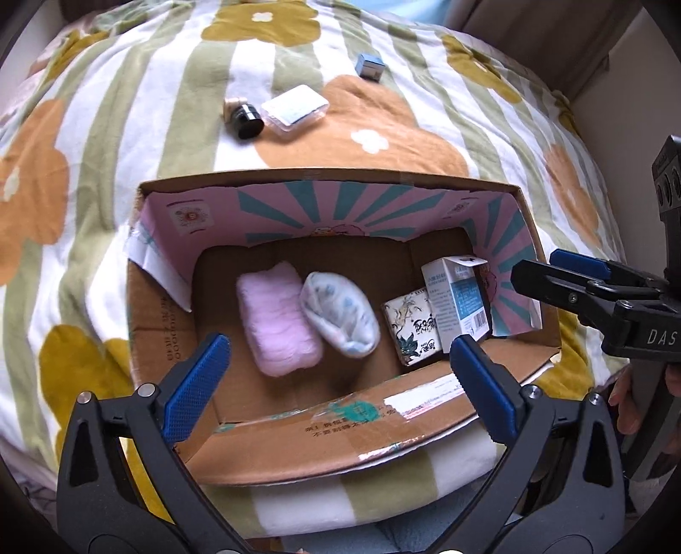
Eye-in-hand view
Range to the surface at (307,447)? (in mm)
128mm

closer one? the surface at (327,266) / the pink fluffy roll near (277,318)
the pink fluffy roll near (277,318)

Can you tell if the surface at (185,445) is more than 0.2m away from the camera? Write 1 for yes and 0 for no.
0

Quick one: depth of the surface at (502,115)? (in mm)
428mm

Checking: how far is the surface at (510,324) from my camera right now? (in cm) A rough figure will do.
23cm

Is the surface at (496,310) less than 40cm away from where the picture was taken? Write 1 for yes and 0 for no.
1

